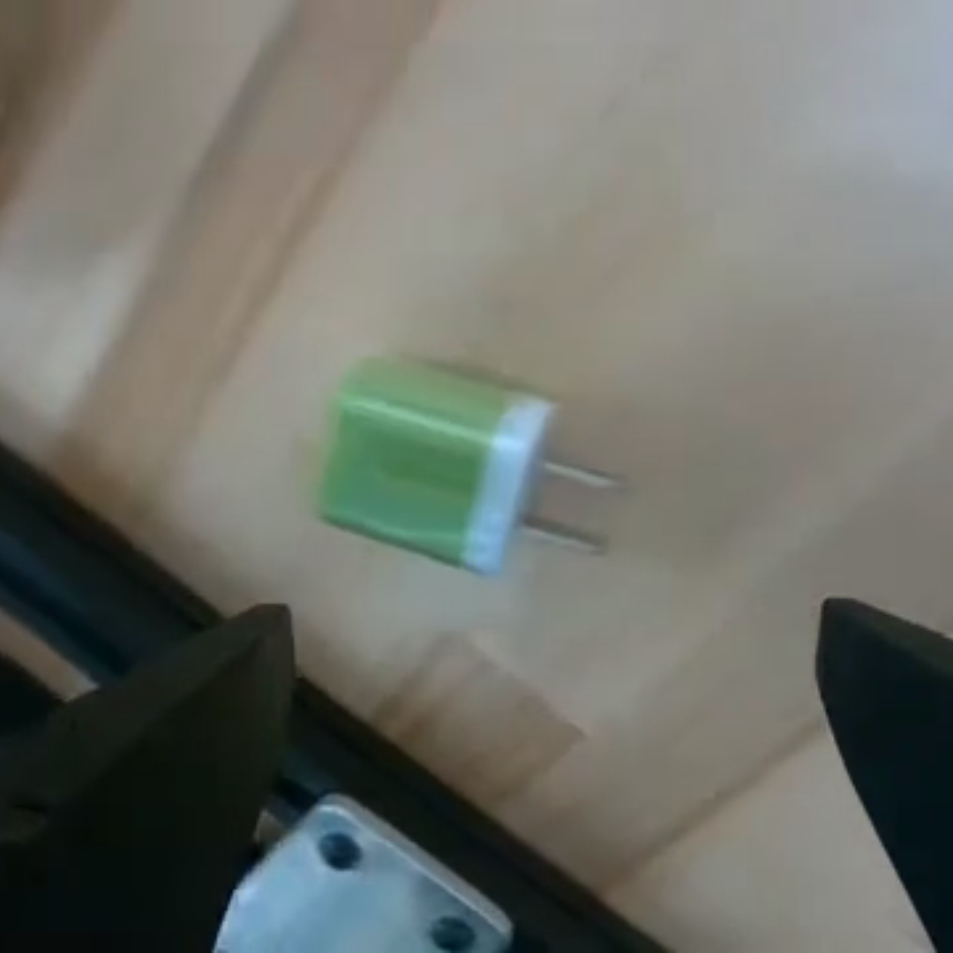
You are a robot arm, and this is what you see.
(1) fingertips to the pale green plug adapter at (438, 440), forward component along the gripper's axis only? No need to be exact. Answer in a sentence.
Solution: The approach depth from the fingertips to the pale green plug adapter at (438, 440) is about 0.04 metres.
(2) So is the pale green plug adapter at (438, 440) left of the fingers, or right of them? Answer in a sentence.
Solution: To center on the pale green plug adapter at (438, 440), the arm must translate left.
